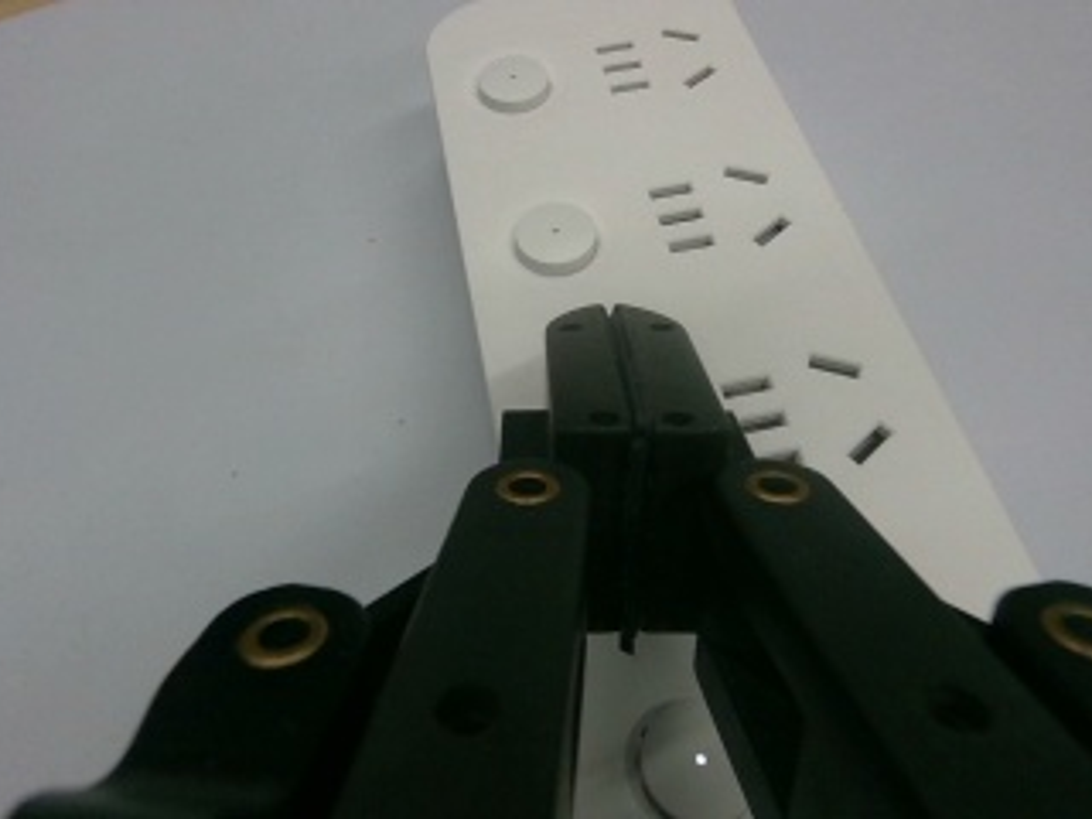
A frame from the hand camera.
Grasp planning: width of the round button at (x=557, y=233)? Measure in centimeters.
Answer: 1.5 cm.
